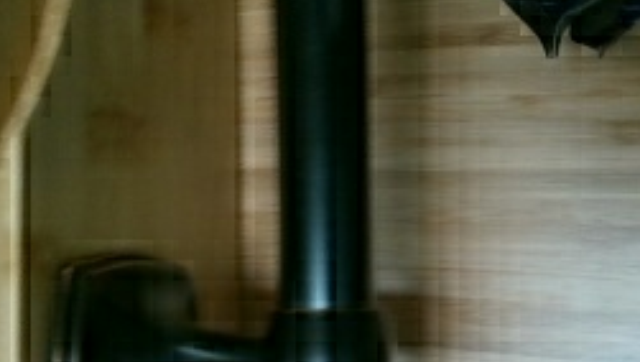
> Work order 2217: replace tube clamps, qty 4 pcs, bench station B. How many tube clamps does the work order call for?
The work order calls for 4 pcs.
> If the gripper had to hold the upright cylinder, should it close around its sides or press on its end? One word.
Sides
> which one is more distant point <34, 70> or point <439, 340>
point <439, 340>
> I'd like the distance from the camera to point <393, 309>. In millimetres, please.
224 millimetres
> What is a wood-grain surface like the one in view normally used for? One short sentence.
It's normally used as a work surface or as panelling on furniture.
> Measure point <146, 82> to the spot at pixel <322, 149>, straight line. In millimetres, please.
58 millimetres
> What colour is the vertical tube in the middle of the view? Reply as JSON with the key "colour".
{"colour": "black"}
> Which sits closer to the camera, point <378, 166> or the spot at pixel <322, 149>, in this frame?
the spot at pixel <322, 149>
